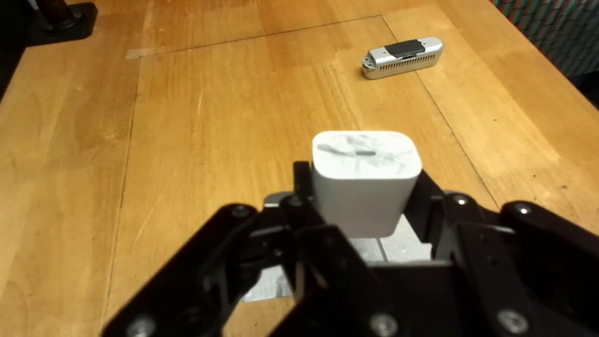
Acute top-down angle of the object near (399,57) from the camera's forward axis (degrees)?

81

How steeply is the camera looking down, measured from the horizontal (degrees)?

54

